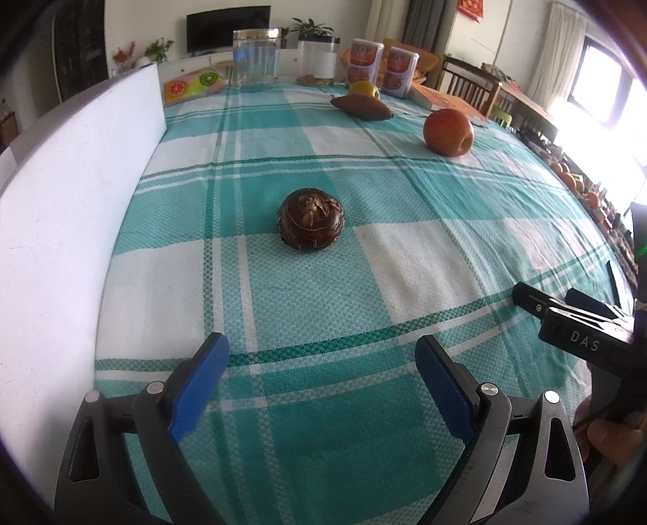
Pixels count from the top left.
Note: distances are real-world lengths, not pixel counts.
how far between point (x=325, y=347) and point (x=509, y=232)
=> Around 222 mm
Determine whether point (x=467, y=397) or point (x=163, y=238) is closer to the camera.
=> Point (x=467, y=397)
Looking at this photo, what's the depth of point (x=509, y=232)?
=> Around 201 mm
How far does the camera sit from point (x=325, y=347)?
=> Around 120 mm
